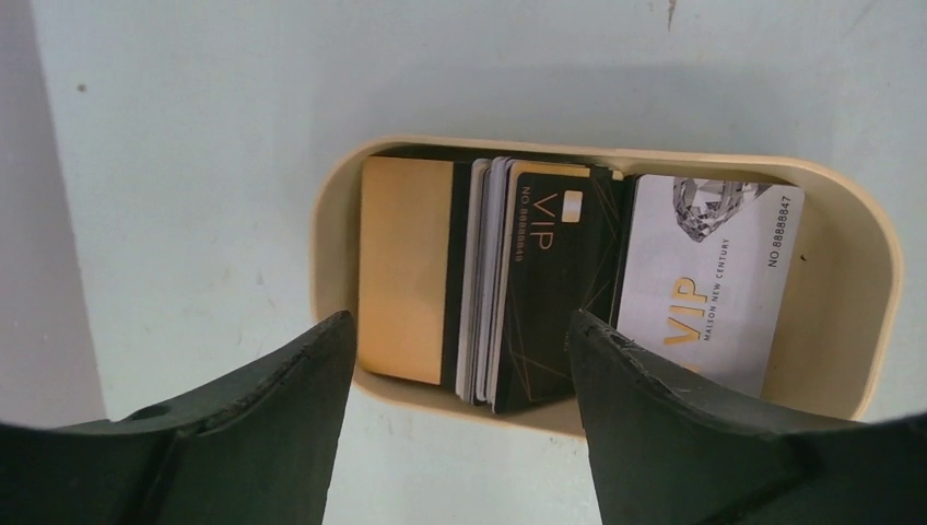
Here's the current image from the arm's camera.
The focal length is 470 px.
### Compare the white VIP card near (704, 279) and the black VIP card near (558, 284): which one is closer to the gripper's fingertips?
The black VIP card.

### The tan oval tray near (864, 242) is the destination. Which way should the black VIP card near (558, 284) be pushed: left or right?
Right.

